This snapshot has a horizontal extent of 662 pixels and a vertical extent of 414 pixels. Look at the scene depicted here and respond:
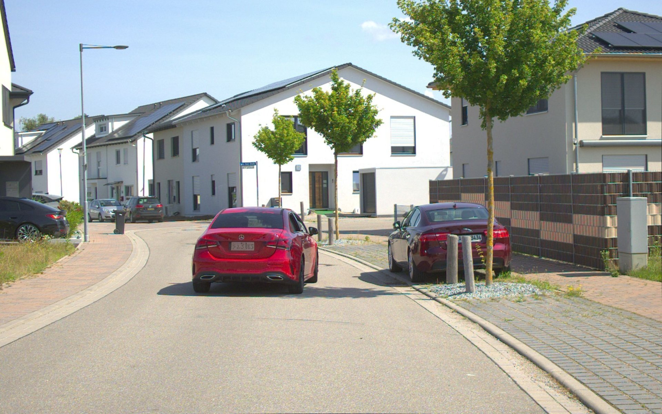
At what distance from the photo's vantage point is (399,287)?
21162 mm

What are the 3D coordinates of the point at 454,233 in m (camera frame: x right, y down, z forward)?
(2.22, 0.54, 20.85)

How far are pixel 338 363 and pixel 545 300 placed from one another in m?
6.73

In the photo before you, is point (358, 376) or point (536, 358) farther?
point (536, 358)

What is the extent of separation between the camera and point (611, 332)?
13138mm

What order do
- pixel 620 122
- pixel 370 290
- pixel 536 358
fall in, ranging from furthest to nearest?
pixel 620 122 > pixel 370 290 > pixel 536 358

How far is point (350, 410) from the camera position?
8.61 metres

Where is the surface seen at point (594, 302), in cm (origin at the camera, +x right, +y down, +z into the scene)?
(377, 139, 1675)

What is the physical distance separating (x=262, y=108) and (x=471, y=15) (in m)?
45.9

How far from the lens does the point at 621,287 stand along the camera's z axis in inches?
744

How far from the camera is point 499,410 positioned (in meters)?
8.79

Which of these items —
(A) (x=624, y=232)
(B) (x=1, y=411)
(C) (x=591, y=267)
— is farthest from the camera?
(C) (x=591, y=267)

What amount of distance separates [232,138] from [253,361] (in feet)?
187

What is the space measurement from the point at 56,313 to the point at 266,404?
7.42 m

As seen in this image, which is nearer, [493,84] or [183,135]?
[493,84]

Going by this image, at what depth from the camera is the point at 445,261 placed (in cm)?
2085

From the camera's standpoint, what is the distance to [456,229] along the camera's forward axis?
20.8 metres

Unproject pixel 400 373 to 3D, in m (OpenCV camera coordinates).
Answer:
(0.64, 1.51, 10.54)

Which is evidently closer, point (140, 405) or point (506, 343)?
point (140, 405)

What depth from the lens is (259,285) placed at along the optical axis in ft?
62.0

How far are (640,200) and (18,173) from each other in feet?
81.1

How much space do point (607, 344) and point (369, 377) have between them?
315 centimetres

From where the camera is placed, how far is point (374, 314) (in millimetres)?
16162
